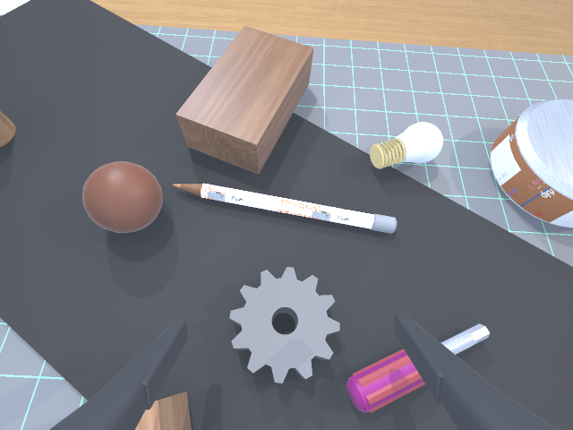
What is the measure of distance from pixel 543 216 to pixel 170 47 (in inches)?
12.03

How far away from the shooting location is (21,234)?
18.7cm

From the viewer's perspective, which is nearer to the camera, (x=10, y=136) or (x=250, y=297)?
(x=250, y=297)

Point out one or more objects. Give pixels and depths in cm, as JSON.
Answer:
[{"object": "gear", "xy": [275, 343], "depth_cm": 14.9}, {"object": "bulb", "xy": [408, 146], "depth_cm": 20.1}, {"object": "screwdriver", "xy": [399, 374], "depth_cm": 14.8}, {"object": "ball", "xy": [122, 197], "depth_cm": 16.0}, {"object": "can", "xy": [538, 161], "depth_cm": 18.8}, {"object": "block", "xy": [246, 98], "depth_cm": 19.9}]

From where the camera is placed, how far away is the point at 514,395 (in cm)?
16.1

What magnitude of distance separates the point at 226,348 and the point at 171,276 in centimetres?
5.2

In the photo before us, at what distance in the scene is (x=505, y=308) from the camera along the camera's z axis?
181 millimetres

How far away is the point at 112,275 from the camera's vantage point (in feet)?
0.587

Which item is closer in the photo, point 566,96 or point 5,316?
point 5,316

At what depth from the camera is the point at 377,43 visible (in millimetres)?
281

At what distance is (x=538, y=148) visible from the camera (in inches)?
7.54

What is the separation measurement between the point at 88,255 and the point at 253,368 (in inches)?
4.66

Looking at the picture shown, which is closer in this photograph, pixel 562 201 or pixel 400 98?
pixel 562 201

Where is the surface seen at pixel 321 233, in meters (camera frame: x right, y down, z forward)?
(0.022, 0.012, 0.196)

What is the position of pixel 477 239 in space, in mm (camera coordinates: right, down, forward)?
(121, 16, 199)

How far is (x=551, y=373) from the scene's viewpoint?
16.7 cm

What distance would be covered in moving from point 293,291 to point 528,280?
0.145m

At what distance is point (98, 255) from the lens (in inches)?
7.23
